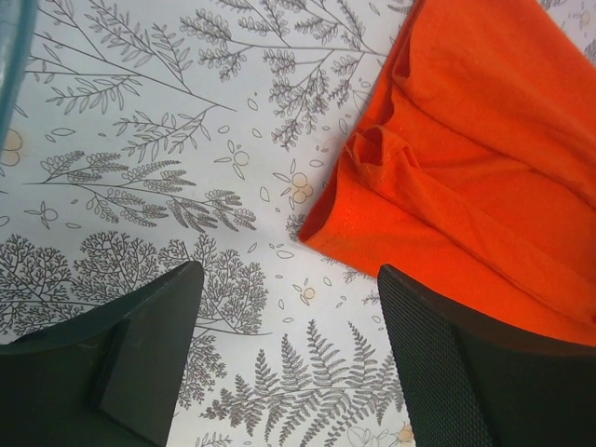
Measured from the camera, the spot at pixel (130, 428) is 8.7 centimetres away.
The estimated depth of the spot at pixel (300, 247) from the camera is 22.3 centimetres.
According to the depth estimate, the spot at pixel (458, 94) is 23.2 centimetres from the camera.
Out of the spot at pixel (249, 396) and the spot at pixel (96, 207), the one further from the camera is the spot at pixel (249, 396).
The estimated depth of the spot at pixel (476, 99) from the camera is 23.7 centimetres.
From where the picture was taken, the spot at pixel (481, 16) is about 23.1 centimetres away.
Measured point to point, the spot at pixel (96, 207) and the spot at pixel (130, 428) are 12.3 centimetres apart.
